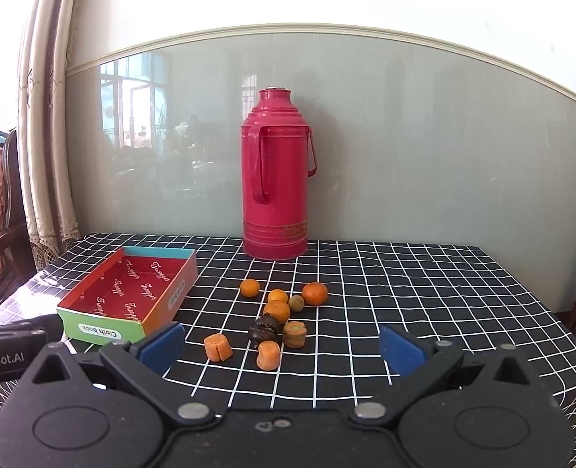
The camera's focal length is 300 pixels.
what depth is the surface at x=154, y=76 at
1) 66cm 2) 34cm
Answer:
1)
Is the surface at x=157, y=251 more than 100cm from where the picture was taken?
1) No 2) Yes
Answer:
1)
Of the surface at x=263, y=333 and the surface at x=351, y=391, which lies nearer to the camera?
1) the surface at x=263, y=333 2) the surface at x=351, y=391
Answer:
2)
